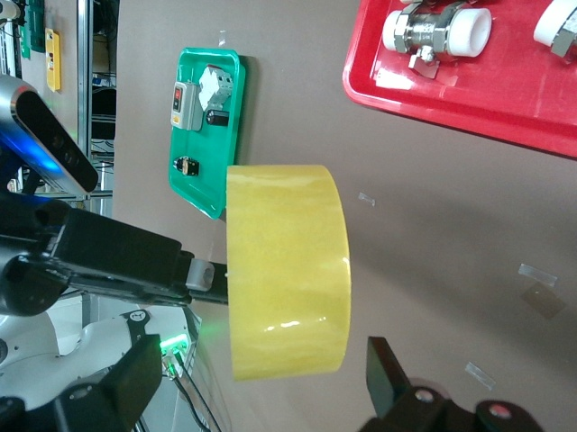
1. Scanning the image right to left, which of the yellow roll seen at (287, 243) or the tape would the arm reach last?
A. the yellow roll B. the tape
A. the yellow roll
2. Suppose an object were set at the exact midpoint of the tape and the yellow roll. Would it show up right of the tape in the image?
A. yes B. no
B. no
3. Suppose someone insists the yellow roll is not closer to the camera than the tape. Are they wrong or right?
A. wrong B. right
A. wrong
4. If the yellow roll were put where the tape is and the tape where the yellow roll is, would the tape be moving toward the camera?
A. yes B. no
A. yes
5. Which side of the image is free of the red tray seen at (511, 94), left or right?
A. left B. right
A. left
